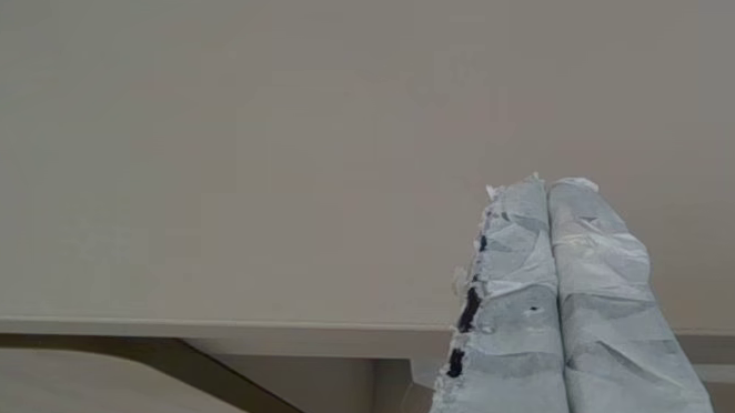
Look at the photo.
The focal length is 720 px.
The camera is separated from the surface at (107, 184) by 25.9 centimeters.
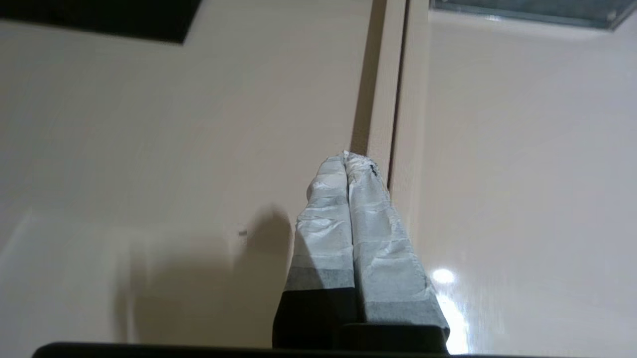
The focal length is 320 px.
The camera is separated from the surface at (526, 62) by 27.6 centimeters.
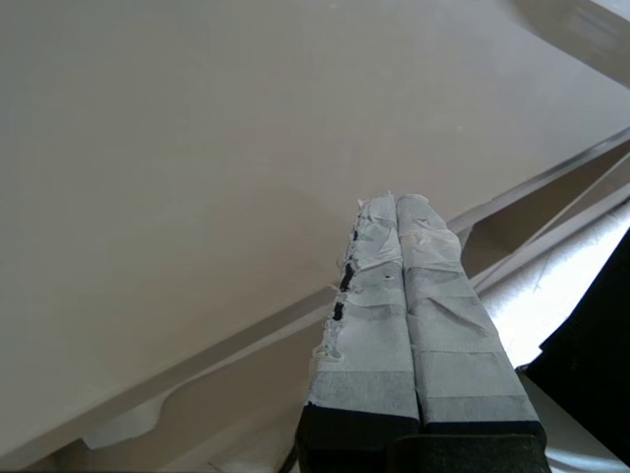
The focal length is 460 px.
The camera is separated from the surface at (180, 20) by 35.8 centimeters.
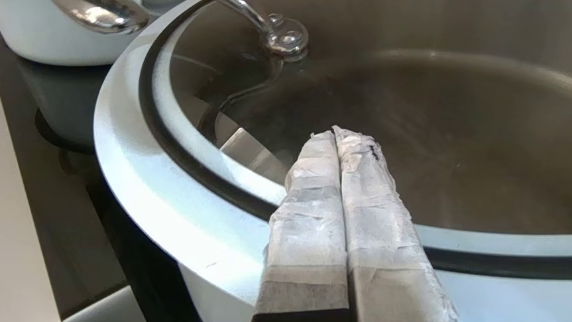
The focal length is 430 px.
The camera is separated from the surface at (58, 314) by 24.7 centimeters.
